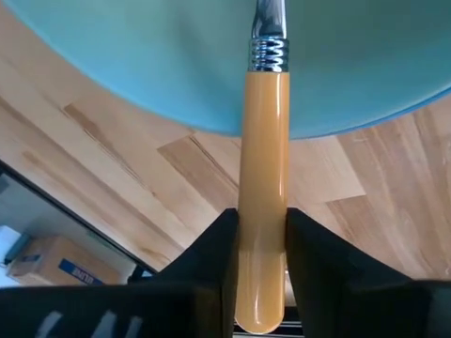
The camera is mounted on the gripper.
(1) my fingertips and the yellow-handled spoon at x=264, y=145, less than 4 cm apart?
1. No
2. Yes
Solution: 2
